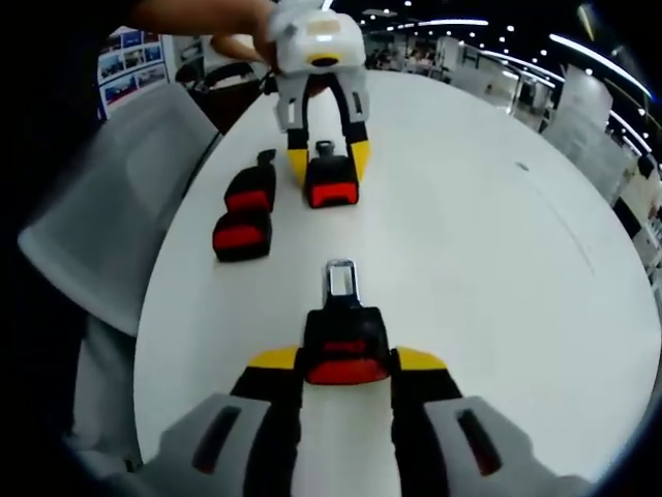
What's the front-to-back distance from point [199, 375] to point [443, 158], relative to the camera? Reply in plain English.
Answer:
It's 6.8 inches farther away.
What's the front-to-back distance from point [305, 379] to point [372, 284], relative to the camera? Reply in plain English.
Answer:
It's 2.4 inches farther away.
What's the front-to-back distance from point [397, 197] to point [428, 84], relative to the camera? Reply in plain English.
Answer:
It's 26.6 inches farther away.
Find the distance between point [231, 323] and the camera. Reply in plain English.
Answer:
Roughly 5.8 inches from the viewpoint.
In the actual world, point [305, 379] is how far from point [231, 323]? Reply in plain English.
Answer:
Somewhere around 3.1 inches.
